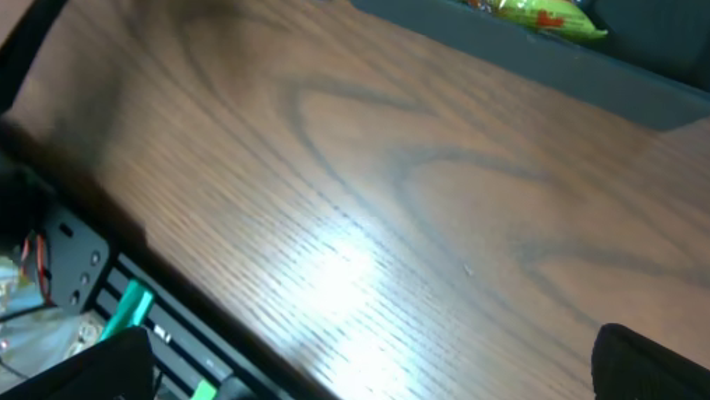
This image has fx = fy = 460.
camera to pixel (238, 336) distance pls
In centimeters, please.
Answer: About 33.8 centimeters.
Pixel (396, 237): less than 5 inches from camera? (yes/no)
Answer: No.
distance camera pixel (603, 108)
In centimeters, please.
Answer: About 25.9 centimeters.
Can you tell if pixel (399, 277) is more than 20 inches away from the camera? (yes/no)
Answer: No.
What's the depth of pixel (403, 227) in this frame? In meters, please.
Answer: About 0.298 meters.
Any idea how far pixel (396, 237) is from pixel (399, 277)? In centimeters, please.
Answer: About 2.7 centimeters.
